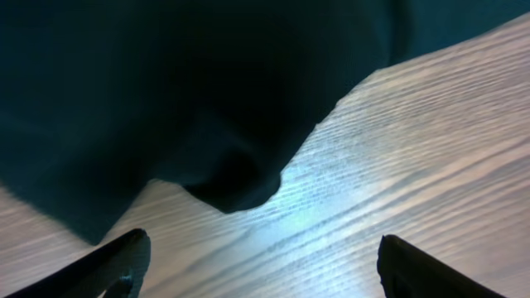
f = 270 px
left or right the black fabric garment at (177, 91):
Left.
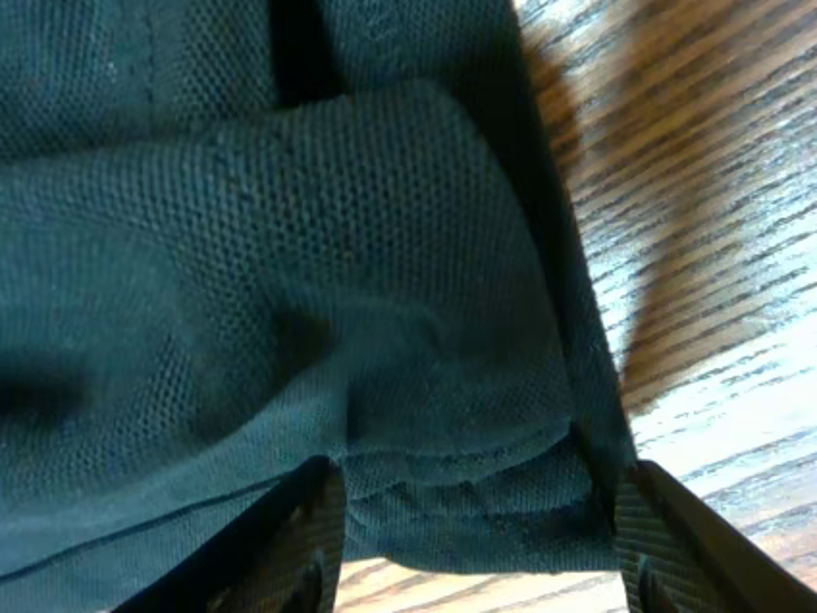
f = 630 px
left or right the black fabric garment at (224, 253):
Left.
